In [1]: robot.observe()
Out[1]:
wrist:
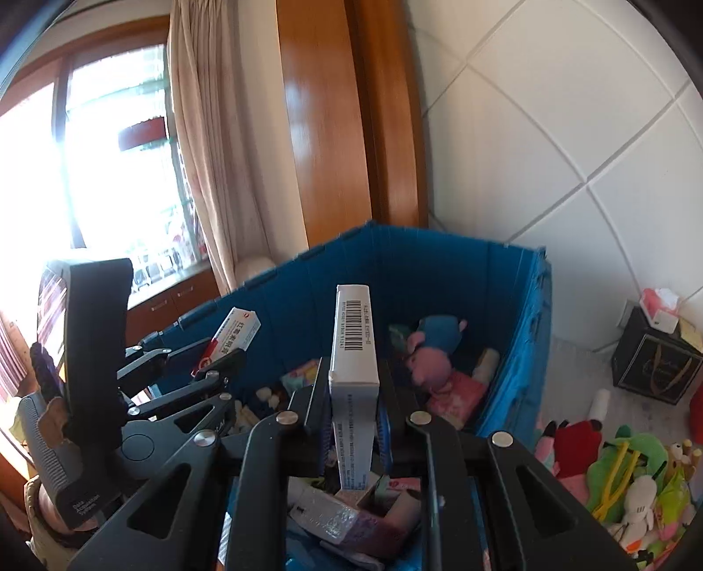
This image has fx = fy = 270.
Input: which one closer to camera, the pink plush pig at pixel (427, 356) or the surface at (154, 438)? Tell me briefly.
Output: Going with the surface at (154, 438).
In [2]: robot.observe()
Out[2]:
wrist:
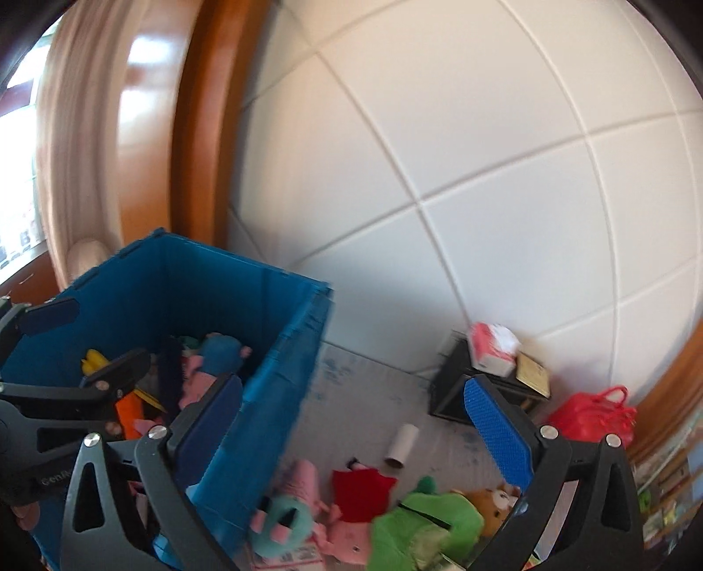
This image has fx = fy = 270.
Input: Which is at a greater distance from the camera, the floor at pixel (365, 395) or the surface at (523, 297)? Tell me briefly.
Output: The floor at pixel (365, 395).
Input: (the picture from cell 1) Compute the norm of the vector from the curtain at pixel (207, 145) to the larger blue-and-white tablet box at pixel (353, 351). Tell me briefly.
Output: Somewhere around 1.064 metres.
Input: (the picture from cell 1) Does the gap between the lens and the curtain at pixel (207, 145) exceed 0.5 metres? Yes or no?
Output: yes
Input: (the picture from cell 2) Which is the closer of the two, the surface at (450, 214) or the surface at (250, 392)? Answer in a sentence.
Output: The closer one is the surface at (250, 392).
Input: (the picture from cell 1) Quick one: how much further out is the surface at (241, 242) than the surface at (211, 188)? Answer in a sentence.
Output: It's 0.273 metres deeper.
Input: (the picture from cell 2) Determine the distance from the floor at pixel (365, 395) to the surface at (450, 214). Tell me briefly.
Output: About 0.442 metres, straight-line.
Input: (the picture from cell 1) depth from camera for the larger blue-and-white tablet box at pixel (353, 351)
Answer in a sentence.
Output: It's roughly 0.108 metres from the lens.
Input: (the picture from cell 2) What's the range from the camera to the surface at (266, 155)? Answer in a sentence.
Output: It's about 0.513 metres away.
